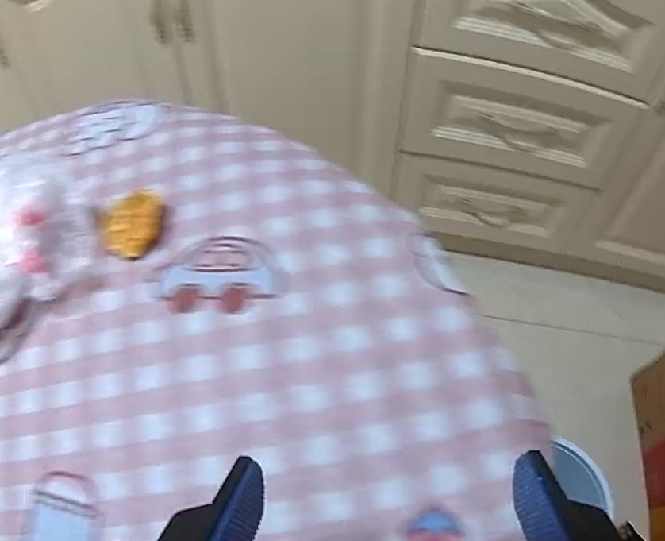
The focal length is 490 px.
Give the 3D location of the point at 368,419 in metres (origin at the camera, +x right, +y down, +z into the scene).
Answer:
(0.015, 0.063, 0.200)

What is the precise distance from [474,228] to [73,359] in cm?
93.7

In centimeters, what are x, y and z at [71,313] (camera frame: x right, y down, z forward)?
(-14.0, 1.8, 23.4)

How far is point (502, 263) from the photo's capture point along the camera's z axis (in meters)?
1.113

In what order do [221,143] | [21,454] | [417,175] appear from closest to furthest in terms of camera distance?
[21,454] → [221,143] → [417,175]

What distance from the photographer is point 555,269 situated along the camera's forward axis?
3.590ft

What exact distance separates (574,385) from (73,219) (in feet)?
3.288

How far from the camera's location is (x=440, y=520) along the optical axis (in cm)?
17.3

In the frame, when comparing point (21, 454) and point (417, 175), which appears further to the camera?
point (417, 175)

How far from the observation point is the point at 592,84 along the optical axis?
679 mm

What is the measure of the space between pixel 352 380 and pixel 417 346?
34mm

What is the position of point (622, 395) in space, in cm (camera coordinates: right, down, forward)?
(64.2, 26.3, 92.2)

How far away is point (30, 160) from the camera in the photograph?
0.240m

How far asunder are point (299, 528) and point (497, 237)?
96.4cm

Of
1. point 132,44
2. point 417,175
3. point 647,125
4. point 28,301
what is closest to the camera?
point 28,301

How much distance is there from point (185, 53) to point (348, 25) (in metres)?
0.294

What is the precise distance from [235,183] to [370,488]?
184 mm

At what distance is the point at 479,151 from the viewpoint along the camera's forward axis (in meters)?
0.856

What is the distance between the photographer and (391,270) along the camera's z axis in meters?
0.244

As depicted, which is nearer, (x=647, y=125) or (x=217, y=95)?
(x=647, y=125)

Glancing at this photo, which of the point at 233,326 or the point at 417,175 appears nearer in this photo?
the point at 233,326

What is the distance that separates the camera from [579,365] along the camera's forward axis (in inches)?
38.01

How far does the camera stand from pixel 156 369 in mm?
215
